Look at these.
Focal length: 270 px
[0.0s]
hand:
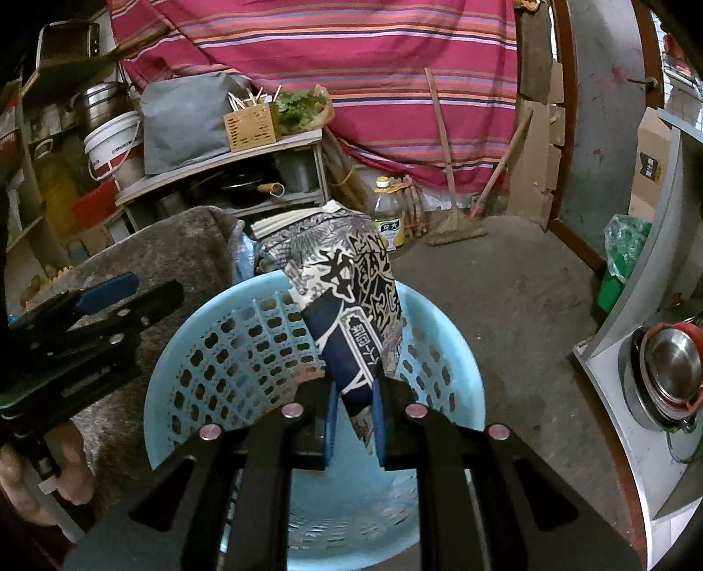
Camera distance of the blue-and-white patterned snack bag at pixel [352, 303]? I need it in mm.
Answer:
98 mm
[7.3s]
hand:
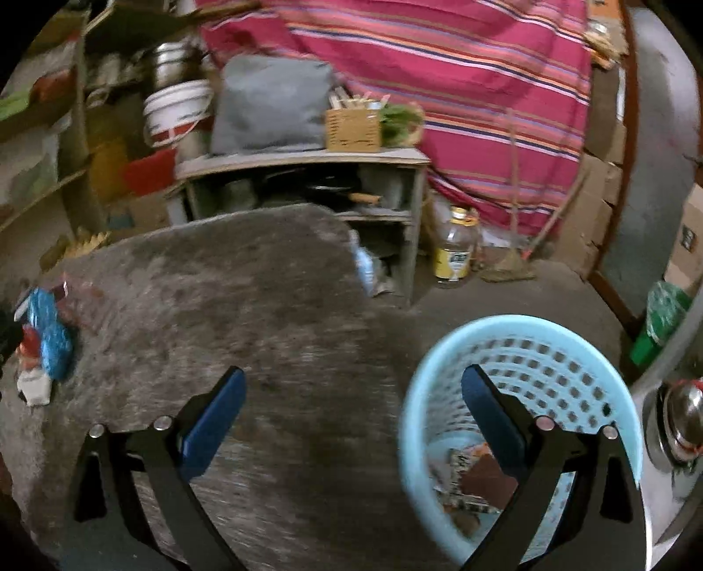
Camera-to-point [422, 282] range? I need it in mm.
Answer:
1134 mm
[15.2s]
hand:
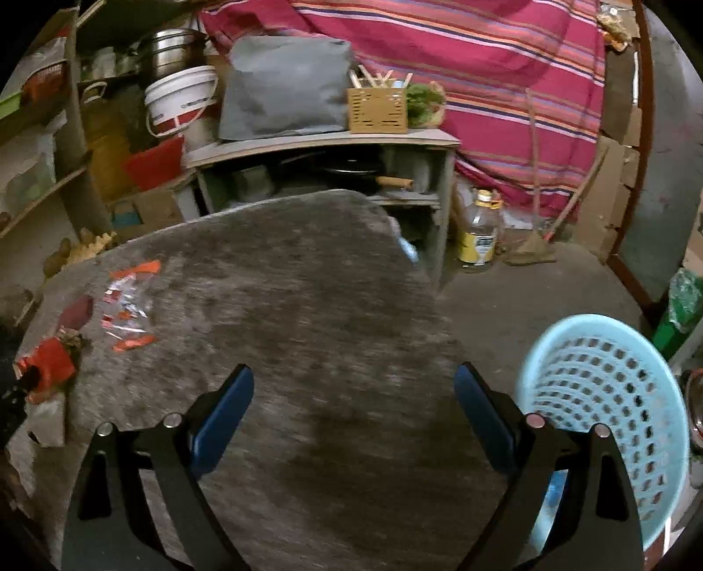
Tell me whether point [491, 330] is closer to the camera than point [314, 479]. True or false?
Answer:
False
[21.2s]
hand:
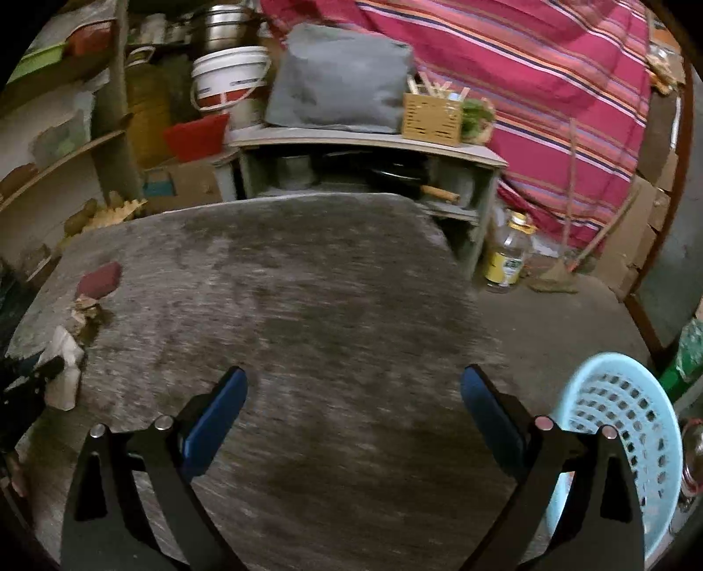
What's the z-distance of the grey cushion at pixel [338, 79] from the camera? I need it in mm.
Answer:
587 mm
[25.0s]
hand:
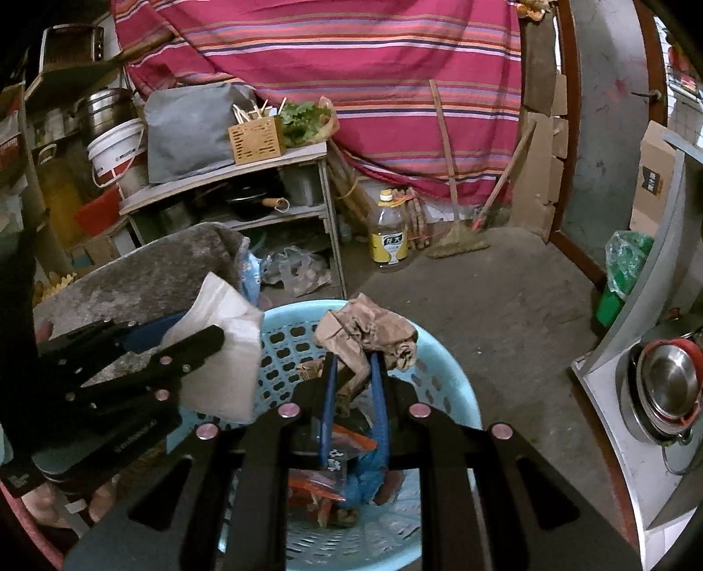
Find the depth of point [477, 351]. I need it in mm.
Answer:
794 mm
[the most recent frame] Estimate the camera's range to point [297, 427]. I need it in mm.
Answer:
73 mm
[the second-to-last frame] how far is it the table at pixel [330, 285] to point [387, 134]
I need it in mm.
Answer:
614 mm
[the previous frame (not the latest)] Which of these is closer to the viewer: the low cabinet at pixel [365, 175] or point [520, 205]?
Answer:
The low cabinet at pixel [365, 175]
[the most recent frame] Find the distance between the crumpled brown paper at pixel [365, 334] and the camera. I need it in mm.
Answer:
127 mm
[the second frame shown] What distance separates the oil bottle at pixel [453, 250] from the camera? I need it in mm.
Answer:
1016 mm
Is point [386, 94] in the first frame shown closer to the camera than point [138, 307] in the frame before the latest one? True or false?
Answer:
False
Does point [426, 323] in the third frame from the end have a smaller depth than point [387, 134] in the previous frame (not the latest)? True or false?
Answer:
True
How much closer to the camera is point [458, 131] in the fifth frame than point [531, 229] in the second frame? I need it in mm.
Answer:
161 mm
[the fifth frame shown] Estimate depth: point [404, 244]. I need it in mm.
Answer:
1083 mm
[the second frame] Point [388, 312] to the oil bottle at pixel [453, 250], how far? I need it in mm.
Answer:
357 mm
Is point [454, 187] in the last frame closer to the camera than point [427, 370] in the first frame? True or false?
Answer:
False
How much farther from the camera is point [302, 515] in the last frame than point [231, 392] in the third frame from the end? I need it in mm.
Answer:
157 mm
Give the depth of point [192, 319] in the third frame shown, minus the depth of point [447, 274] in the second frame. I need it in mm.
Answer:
-834 mm
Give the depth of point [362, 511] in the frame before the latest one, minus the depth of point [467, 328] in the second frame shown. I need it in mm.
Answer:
-109 mm
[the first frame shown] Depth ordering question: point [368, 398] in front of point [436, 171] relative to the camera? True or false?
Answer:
True
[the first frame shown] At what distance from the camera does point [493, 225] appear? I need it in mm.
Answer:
1265 mm
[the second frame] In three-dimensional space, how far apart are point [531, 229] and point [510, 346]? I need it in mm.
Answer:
1284 mm
